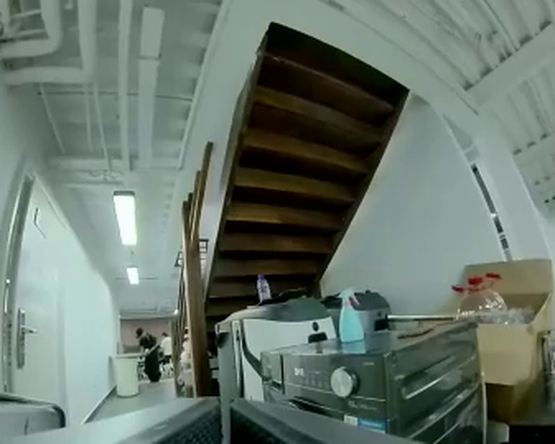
the spot at [46, 360] z distance from camera	1.10 m
the spot at [74, 242] or the spot at [265, 115] in front	the spot at [265, 115]
the spot at [410, 199] depth	1.93 m
camera-to-spot at [144, 283] distance	3.84 m
the spot at [124, 181] z distance from camera	2.04 m
the spot at [142, 87] z distance from camera	1.31 m
the spot at [144, 283] to the spot at [265, 115] dist	3.58 m
